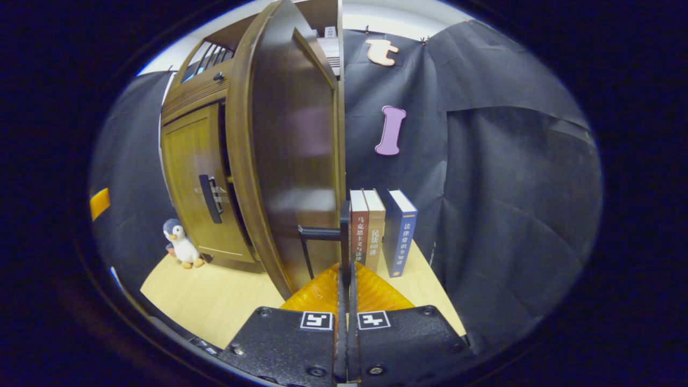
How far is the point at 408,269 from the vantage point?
0.528 metres

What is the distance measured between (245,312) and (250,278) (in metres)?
0.160

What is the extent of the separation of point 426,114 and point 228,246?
3.774 ft

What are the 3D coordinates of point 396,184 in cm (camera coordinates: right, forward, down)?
(29.9, 95.7, -8.5)

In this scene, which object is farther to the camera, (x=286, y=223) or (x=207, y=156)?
(x=207, y=156)

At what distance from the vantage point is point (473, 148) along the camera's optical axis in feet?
1.960

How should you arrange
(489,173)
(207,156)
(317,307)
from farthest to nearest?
(489,173) > (207,156) > (317,307)

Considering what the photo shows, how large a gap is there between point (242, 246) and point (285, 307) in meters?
0.448

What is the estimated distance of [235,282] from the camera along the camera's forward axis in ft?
1.437

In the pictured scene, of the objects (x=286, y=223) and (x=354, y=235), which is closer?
(x=286, y=223)

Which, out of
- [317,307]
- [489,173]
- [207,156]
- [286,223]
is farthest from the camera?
[489,173]

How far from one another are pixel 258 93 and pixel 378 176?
2.920ft

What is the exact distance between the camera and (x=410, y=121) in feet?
2.666

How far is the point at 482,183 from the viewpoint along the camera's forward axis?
579 millimetres

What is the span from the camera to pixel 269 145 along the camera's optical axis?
0.101m

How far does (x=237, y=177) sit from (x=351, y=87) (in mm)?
896

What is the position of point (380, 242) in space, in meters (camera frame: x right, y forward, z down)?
(0.098, 0.452, 0.139)

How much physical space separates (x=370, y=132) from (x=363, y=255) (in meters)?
0.678

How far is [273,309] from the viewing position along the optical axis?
0.206 ft

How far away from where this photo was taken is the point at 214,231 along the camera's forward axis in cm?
39.9

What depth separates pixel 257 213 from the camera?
0.315 ft

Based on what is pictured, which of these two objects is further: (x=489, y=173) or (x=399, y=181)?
(x=399, y=181)

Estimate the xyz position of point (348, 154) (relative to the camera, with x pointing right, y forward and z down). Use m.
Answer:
(0.018, 0.869, -0.255)
